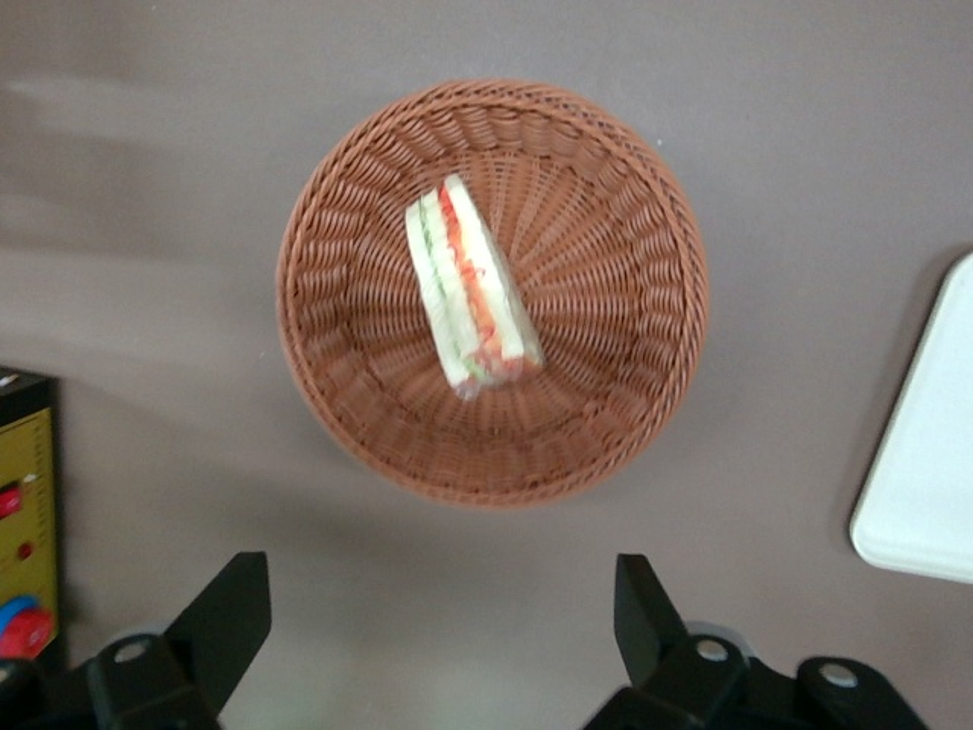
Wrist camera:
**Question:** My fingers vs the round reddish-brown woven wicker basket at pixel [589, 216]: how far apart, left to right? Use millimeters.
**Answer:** right: 83 mm

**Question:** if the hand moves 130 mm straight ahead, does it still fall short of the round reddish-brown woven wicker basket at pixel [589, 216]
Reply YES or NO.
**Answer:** YES

